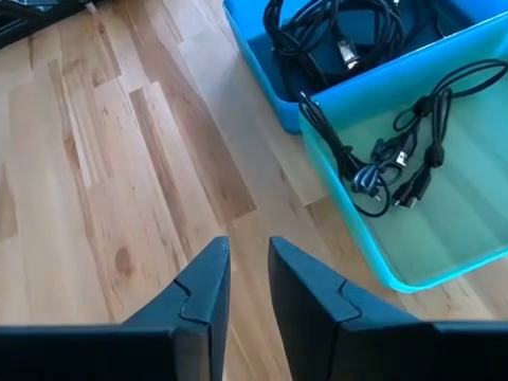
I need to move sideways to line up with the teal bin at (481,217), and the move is 0.229 m right.
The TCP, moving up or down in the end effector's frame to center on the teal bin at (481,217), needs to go 0.077 m down.
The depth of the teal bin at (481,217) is 0.312 m.
